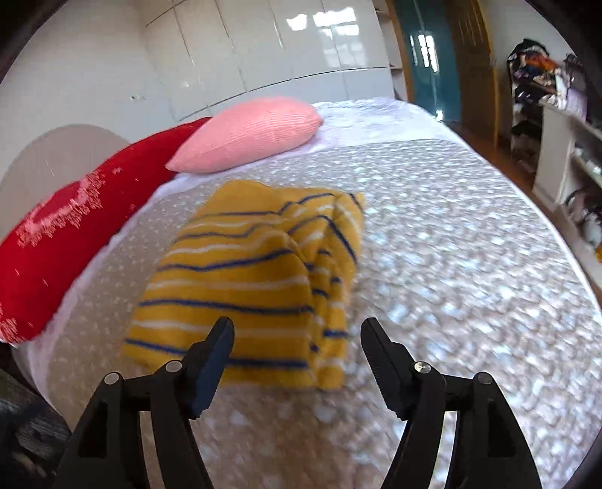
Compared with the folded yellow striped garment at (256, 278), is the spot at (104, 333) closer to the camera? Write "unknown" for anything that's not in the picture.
nope
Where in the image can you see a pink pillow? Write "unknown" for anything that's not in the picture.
(248, 135)
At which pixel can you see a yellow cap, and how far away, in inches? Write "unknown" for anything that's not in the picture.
unknown
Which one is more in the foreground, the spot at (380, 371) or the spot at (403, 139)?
spot at (380, 371)
